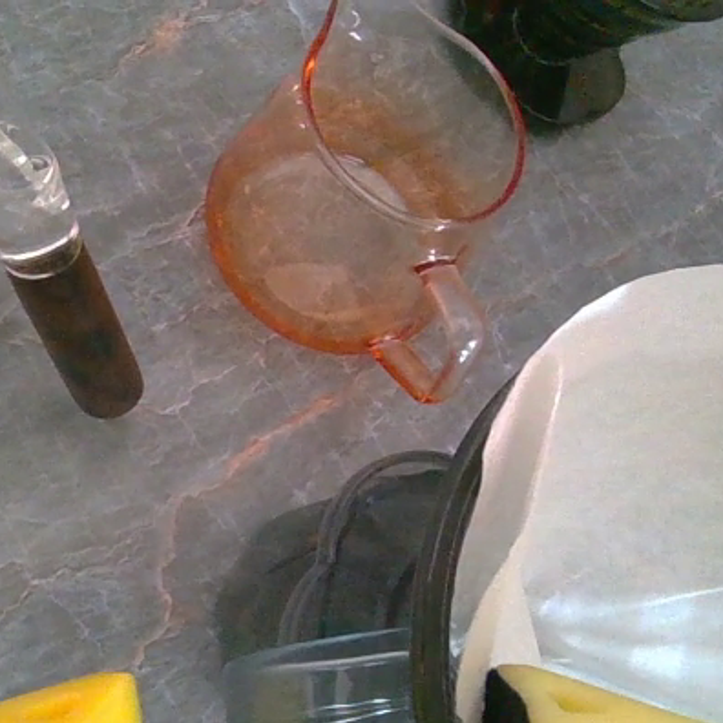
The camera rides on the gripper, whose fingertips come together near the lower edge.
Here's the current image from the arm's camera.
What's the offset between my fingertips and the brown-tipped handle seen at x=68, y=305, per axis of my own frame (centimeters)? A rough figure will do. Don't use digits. six centimetres left, two centimetres up, eleven centimetres forward
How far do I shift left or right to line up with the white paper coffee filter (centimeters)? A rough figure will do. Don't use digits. seven centimetres right
